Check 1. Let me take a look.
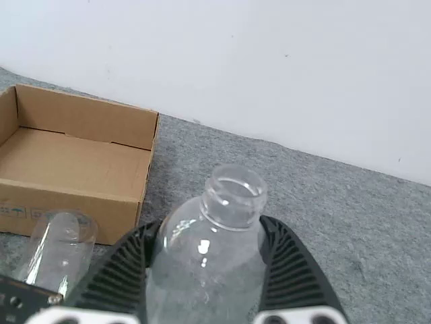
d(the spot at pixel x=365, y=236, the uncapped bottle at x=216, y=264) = 14.2 in
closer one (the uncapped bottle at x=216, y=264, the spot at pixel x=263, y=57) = The uncapped bottle at x=216, y=264
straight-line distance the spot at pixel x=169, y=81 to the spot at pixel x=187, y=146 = 4.7 in
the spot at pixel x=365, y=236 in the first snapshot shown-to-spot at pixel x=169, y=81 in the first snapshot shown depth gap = 3.8 in
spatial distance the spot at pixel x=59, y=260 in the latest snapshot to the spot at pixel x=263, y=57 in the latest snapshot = 15.3 in
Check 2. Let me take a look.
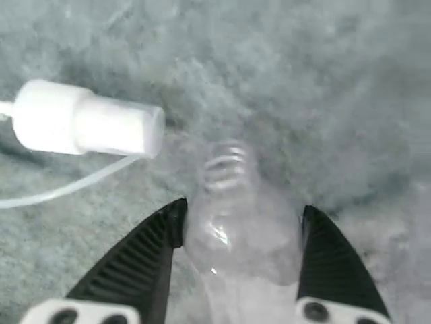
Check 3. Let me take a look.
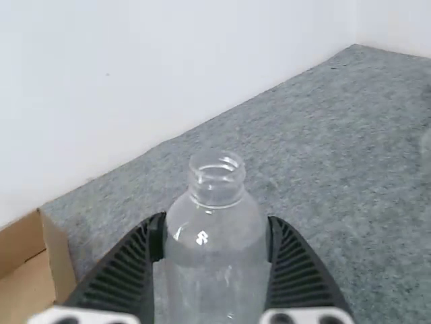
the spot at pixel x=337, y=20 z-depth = 21.3 in
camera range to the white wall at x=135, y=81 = 17.7 in
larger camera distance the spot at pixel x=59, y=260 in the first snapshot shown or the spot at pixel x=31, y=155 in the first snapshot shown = The spot at pixel x=31, y=155 in the first snapshot shown
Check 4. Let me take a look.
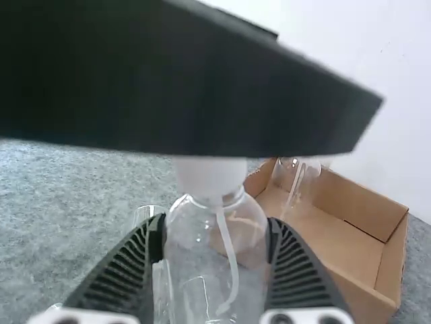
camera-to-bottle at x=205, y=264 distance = 4.6 in
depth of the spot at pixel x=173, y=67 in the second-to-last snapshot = 18.2 in
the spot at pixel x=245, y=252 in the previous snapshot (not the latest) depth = 4.6 in
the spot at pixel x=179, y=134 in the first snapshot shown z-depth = 19.3 in
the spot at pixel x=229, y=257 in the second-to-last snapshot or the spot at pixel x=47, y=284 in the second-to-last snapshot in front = The spot at pixel x=229, y=257 in the second-to-last snapshot
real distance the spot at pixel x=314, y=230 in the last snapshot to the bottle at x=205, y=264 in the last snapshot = 10.2 in
